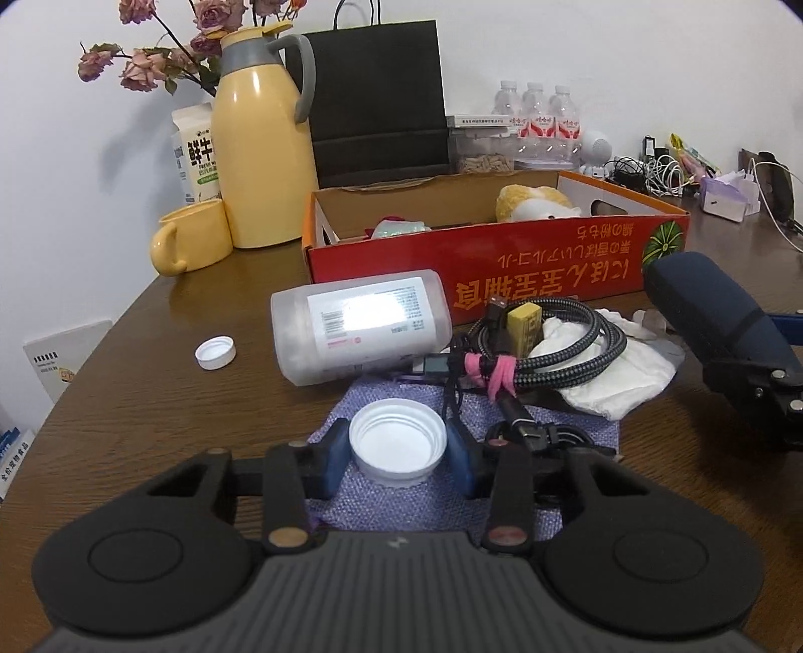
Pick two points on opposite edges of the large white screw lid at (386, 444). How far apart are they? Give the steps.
Physical size: about 3.5 cm
Edge pixels: (353, 452), (446, 431)
Apparent size = sqrt((446 - 353)^2 + (452 - 431)^2) = 95 px
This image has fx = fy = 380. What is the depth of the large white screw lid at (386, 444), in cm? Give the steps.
Distance = focal length * physical size / apparent size = 380 * 3.5 / 95 = 14.0 cm
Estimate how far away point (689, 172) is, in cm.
66.2
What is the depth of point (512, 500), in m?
0.073
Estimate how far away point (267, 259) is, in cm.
42.6
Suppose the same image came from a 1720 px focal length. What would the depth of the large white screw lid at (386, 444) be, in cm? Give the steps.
Distance = focal length * physical size / apparent size = 1720 * 3.5 / 95 = 63.4 cm
